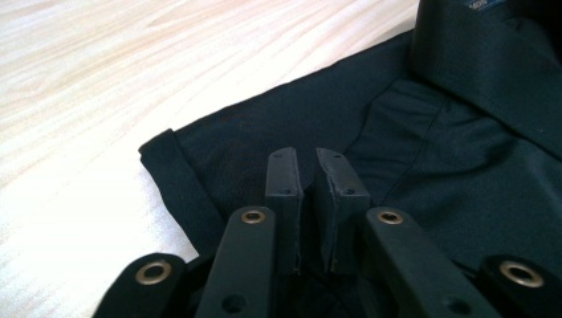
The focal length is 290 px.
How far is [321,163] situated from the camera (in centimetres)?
9.8

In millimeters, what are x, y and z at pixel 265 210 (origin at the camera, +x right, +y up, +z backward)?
(-4, -13, -77)

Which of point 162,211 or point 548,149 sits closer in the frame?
point 162,211

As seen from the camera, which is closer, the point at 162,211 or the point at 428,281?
the point at 428,281

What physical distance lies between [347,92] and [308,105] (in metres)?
0.03

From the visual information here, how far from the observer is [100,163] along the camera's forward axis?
13.6cm

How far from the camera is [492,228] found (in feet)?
0.39

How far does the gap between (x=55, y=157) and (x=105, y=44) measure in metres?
0.08

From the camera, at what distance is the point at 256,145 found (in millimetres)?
141

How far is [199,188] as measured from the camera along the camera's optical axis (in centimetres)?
11.6

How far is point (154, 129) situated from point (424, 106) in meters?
0.15

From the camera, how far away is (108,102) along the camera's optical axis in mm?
154

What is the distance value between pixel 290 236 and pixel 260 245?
0.74 inches

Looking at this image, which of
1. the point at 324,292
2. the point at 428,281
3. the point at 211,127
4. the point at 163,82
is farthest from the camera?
the point at 163,82

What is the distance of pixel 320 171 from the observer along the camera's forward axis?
0.10 meters

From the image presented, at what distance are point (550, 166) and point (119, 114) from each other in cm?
22.8

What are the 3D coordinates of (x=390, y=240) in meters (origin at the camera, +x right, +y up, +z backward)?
(0.024, -0.018, -0.064)

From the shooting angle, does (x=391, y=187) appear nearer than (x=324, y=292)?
No

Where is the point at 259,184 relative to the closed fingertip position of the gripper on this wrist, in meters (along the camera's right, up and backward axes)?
(-0.019, -0.004, -0.010)

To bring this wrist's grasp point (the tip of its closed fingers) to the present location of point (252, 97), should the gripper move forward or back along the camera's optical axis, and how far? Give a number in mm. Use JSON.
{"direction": "forward", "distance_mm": 49}

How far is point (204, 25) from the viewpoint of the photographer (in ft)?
0.62

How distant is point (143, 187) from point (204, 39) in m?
0.10

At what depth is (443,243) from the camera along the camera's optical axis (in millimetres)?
111

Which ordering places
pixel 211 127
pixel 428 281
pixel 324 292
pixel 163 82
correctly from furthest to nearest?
1. pixel 163 82
2. pixel 211 127
3. pixel 324 292
4. pixel 428 281

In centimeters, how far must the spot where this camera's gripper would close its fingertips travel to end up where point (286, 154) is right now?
1.2

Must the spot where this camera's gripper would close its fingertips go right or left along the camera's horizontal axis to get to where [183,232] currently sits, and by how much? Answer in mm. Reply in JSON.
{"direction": "left", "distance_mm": 46}

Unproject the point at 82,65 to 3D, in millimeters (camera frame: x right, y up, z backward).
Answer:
(-115, 54, -165)
